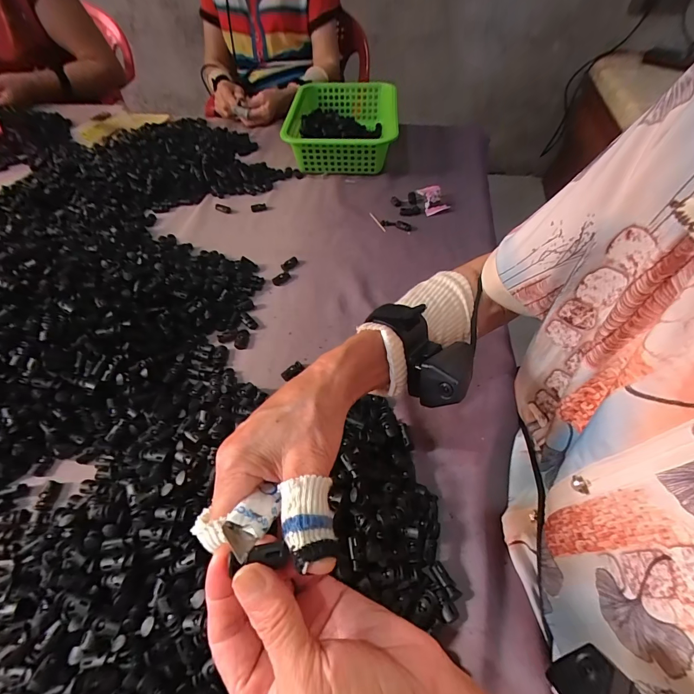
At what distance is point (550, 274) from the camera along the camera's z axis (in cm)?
27.0

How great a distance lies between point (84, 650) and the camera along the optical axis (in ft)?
0.856

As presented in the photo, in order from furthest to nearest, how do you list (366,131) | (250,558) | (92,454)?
(366,131)
(92,454)
(250,558)

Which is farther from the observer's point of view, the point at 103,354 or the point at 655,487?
the point at 103,354

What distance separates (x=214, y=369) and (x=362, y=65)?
128.3cm

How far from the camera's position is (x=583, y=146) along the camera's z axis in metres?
1.460

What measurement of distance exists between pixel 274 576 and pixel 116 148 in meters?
0.833

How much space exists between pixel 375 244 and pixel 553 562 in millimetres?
471

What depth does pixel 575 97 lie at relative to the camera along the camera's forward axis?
1.364 metres

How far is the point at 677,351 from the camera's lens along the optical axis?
0.191 m

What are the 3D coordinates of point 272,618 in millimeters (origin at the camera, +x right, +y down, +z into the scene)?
(-32, 118, 156)

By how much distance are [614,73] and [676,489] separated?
1.523m

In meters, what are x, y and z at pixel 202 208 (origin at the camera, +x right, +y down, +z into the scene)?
(-0.265, -0.253, 0.656)

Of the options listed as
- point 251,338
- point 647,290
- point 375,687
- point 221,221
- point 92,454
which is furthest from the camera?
point 221,221

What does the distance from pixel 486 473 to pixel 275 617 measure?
25.9cm

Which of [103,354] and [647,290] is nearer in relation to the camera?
[647,290]

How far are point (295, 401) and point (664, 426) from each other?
0.207 meters

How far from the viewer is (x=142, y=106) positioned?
1.734m

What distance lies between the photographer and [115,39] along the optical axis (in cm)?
112.6

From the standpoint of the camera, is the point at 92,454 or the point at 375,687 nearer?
the point at 375,687

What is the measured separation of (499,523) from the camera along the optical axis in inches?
13.04

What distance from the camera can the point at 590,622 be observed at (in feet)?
0.815

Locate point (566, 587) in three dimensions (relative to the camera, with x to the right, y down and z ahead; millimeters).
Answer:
(159, 174, 264)
